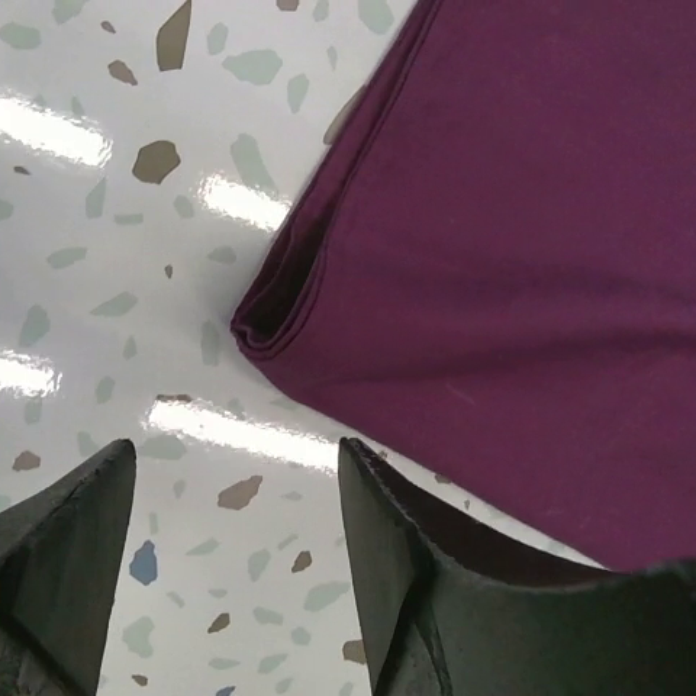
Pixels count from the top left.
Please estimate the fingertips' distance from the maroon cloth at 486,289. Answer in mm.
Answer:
161 mm
